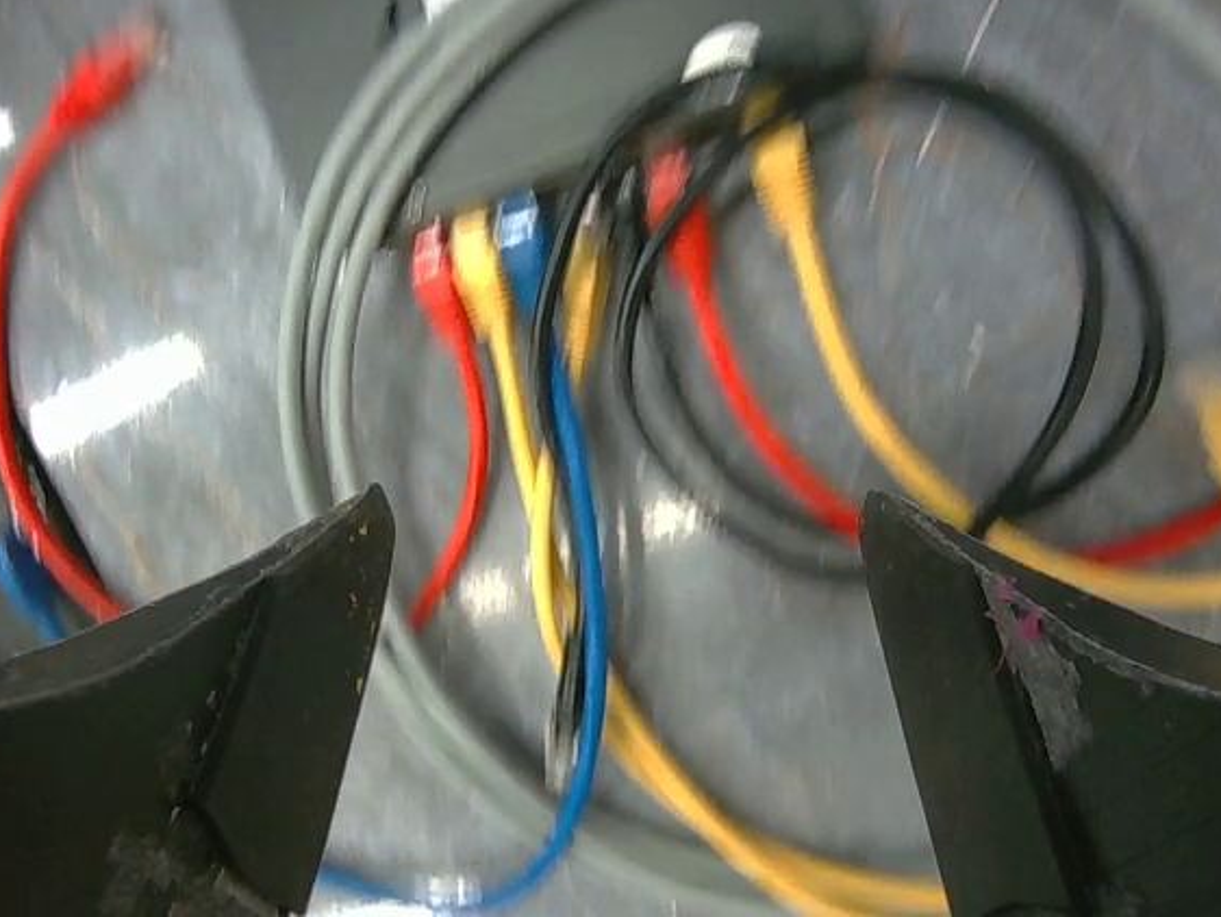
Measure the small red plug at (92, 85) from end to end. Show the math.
True size ~ 4.7 cm
Endpoints: (56, 122), (156, 22)
Size in the image = sqrt((156 - 56)**2 + (122 - 22)**2) = 141 px
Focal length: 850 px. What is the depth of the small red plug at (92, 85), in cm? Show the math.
Distance = focal length * true size / size in the image = 850 * 4.7 / 141 = 28.3 cm
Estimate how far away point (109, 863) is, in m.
0.069
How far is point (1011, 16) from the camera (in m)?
0.218
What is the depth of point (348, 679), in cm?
12.6
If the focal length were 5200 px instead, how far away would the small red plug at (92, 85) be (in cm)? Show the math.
Distance = focal length * true size / size in the image = 5200 * 4.7 / 141 = 173.3 cm
